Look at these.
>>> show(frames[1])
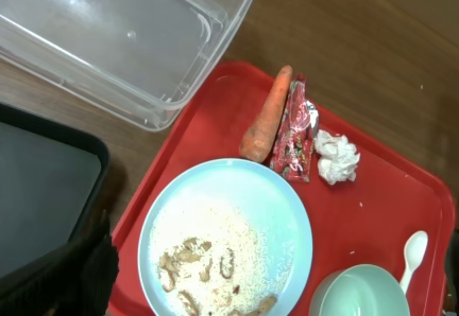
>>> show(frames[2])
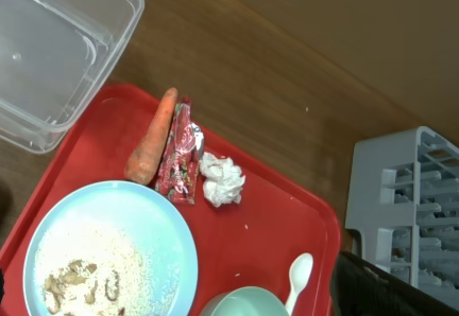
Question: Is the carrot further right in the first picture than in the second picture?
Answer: yes

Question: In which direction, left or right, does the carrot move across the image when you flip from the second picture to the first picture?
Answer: right

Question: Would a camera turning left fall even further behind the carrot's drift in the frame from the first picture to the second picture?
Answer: no

